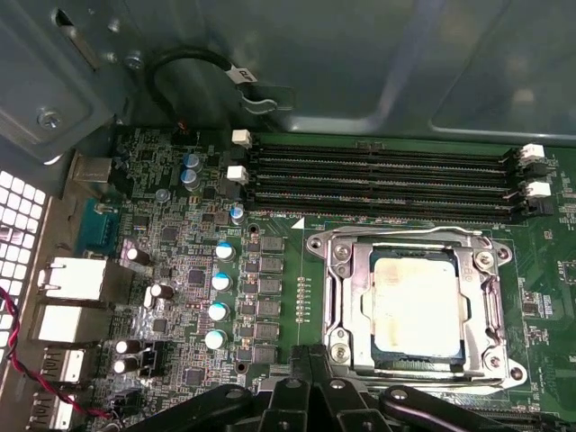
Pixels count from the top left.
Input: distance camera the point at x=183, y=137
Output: about 7.9in
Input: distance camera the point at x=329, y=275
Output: about 6.8in
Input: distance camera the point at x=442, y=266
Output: about 6.7in
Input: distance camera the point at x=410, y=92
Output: about 6.6in
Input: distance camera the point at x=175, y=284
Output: about 7.0in
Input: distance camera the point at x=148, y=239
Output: about 7.2in
